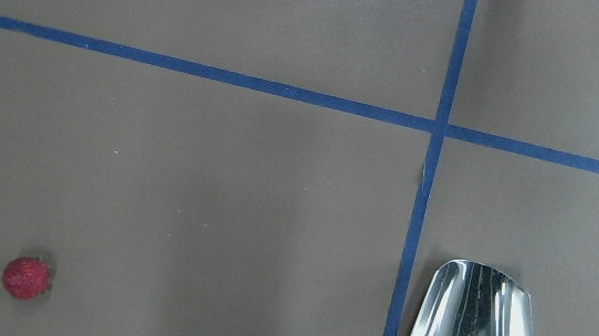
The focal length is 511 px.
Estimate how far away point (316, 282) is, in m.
0.394
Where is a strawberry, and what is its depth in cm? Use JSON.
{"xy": [26, 277], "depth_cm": 37.2}
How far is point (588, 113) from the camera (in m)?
0.399
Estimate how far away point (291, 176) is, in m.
0.400
